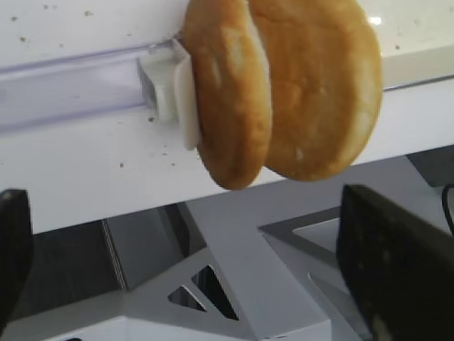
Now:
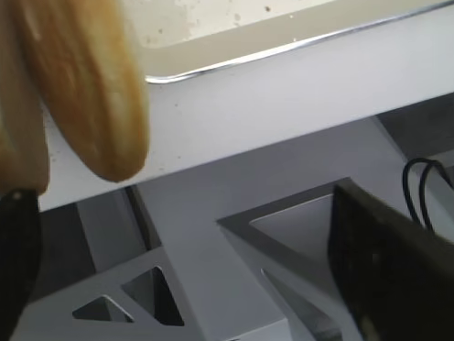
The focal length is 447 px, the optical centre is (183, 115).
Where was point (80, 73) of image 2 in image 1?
[317, 94]
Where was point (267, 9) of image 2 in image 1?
[395, 47]
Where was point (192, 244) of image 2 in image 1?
[236, 246]
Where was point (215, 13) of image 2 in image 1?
hidden
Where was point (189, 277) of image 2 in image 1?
[236, 276]
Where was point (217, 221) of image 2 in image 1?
[259, 228]
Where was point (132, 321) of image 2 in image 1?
[204, 310]
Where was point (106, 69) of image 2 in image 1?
[364, 95]
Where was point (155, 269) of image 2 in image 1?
[207, 267]
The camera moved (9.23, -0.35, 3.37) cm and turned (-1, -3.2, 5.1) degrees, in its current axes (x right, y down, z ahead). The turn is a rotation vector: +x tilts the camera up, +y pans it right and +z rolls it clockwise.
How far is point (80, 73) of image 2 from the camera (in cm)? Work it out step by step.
Same point in image 1: (317, 94)
Lens distortion: small
Corrected for the turn = (317, 94) rotated by (1, 3.2, -5.1) degrees = (342, 73)
Shift in x = 342 - 80 = 262 px
Pixels from centre = 342 - 183 = 159 px
Depth = (focal length * move right - pixels from centre * move ahead) / shift = (447 * 9.23 - 159 * 3.37) / 262 = (4125.81 - 535.83) / 262 = 3589.98 / 262 = 13.7 cm
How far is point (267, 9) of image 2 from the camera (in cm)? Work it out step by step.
Same point in image 1: (395, 47)
Lens distortion: small
Corrected for the turn = (395, 47) rotated by (1, 3.2, -5.1) degrees = (420, 17)
Shift in x = 420 - 267 = 153 px
Pixels from centre = 420 - 183 = 237 px
Depth = (focal length * move right - pixels from centre * move ahead) / shift = (447 * 9.23 - 237 * 3.37) / 153 = (4125.81 - 798.69) / 153 = 3327.12 / 153 = 21.7 cm
